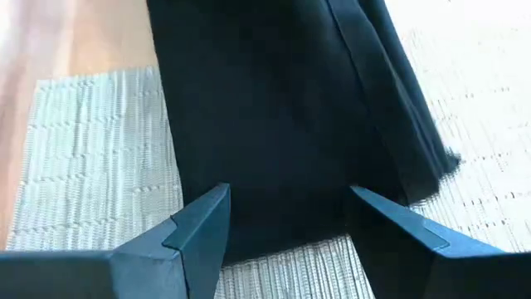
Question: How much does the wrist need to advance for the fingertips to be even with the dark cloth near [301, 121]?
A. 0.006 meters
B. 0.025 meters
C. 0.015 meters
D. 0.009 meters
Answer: B.

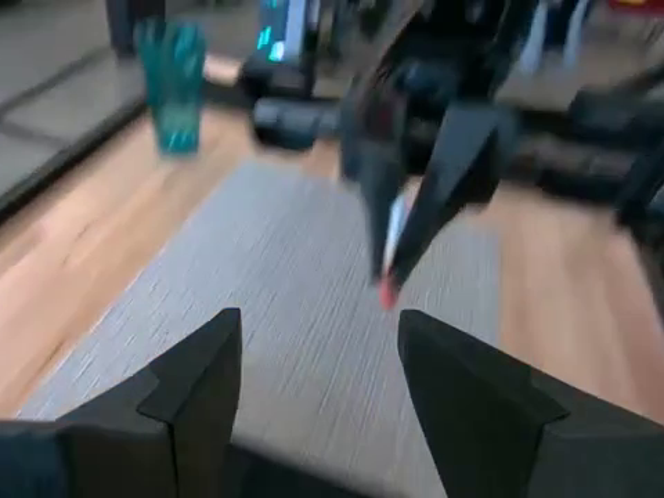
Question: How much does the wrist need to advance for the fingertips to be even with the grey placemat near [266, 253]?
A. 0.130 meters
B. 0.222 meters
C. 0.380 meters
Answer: C.

